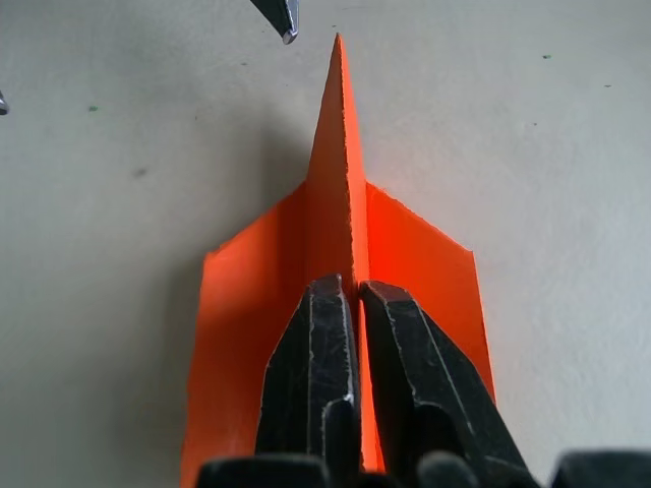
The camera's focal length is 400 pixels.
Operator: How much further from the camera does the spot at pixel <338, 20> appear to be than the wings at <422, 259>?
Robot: 43 millimeters
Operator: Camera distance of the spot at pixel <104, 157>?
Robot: 152 millimeters
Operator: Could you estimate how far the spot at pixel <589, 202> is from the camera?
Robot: 159 millimeters
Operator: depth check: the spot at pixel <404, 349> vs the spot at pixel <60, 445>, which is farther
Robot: The spot at pixel <60, 445>
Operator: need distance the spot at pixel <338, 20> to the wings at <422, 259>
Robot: 121 millimeters
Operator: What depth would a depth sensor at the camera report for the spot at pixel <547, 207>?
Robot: 157 millimeters
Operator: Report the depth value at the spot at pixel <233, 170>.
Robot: 154 millimeters
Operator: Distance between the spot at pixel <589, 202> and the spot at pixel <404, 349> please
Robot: 134 millimeters
